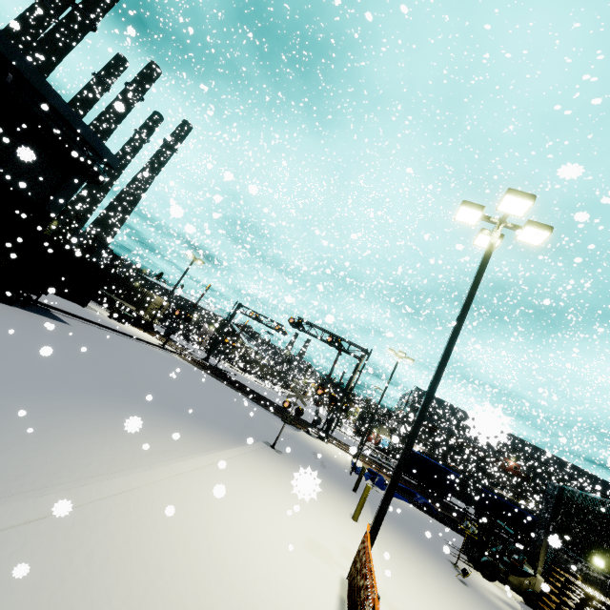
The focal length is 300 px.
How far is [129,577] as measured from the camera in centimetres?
364

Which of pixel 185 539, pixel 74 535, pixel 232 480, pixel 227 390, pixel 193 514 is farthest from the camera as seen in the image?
pixel 227 390

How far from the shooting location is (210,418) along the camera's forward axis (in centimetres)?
1405

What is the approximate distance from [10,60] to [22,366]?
1705 centimetres

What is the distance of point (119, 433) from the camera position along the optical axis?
779 centimetres

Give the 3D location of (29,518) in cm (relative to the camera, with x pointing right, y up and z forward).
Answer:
(-329, -255, 363)

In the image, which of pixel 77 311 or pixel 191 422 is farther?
pixel 77 311

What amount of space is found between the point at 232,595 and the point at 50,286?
17.2 m

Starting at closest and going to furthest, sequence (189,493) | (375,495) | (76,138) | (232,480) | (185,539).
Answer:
1. (185,539)
2. (189,493)
3. (232,480)
4. (375,495)
5. (76,138)

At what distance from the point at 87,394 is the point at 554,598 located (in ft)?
54.7

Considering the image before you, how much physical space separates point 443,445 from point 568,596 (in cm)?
5763

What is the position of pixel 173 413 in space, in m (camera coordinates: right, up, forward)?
(-5.12, -4.23, 11.91)

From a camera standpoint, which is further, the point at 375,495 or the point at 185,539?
the point at 375,495

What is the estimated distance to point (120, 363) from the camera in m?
15.0

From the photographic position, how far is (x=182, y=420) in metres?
11.6

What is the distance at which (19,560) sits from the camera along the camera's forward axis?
3.15 m

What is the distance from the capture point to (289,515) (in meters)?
7.49

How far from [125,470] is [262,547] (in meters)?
3.12

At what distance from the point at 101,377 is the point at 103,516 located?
833 cm

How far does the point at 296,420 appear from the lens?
30109mm

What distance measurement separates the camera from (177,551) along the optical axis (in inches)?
177

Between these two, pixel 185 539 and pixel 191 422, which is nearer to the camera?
pixel 185 539

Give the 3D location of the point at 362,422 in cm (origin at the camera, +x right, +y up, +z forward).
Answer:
(1358, -2772, 7181)
